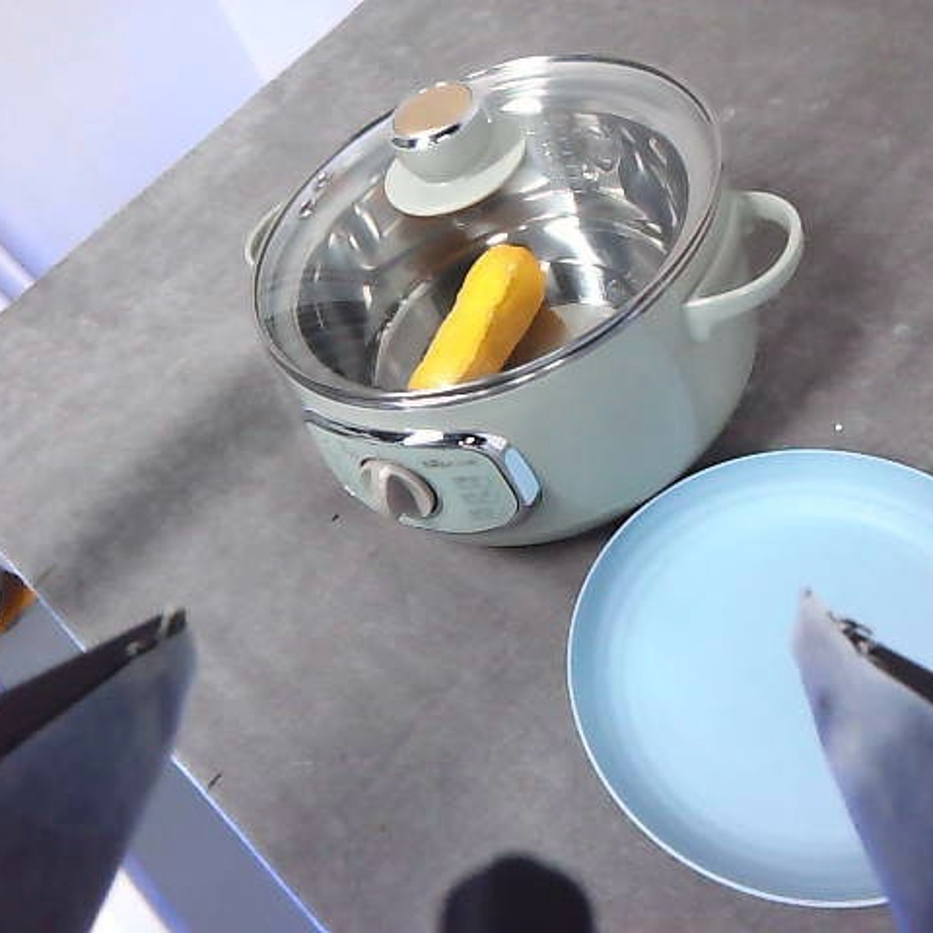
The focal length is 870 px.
Q1. Are my fingertips within 7 in of the plate at 692,718?
A1. No

Q2. Determine the left-right offset of the shiny pot at 580,160 from the fingertips. Measure in inches.
A2. Around 1.6 in to the right.

Q3. The shiny pot at 580,160 is how far from the camera, in inches?
A3. I'd estimate 18.6 in.

